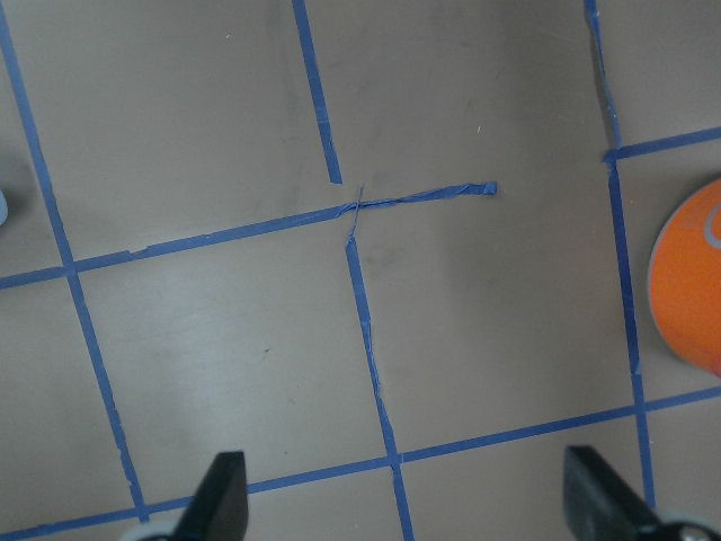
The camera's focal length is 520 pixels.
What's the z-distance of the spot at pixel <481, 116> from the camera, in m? about 0.440 m
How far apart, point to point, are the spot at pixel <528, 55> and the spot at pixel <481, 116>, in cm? about 6.2 cm
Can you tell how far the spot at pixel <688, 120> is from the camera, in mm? about 443 mm
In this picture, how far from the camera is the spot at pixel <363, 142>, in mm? about 441 mm
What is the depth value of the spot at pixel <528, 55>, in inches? about 17.1 in
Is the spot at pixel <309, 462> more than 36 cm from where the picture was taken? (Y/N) Y
